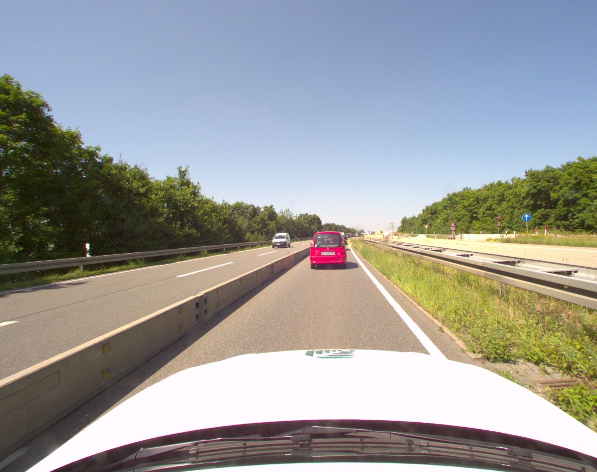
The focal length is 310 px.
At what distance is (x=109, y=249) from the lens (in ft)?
59.6

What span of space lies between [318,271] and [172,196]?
59.5ft

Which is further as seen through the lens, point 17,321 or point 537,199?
point 537,199

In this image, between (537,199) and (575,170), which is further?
(537,199)

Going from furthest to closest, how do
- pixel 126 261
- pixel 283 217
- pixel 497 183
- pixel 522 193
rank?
pixel 283 217
pixel 497 183
pixel 522 193
pixel 126 261

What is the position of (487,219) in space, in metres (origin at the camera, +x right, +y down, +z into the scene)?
(32.10, -2.65, 48.88)

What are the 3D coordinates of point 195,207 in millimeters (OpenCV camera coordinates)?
(-8423, -2348, 26284)

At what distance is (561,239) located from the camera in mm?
19025

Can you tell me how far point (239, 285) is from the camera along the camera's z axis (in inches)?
297

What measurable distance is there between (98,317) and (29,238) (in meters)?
11.5

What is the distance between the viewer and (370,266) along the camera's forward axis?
13881 millimetres

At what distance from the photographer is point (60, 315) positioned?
6535 millimetres

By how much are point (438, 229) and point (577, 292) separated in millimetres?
74272

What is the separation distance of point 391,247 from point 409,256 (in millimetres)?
2193

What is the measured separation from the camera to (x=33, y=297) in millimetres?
8839

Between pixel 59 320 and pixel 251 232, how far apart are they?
47687 millimetres

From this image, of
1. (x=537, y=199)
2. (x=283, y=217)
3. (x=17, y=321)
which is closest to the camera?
(x=17, y=321)

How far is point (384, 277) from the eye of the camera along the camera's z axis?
32.5 ft

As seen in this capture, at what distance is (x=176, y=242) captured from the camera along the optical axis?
79.2 feet

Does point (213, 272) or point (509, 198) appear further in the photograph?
point (509, 198)

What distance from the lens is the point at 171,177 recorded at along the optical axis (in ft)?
86.4

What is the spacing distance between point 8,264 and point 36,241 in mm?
4558

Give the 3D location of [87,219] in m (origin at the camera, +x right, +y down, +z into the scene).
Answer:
(-11.12, -0.88, 17.40)
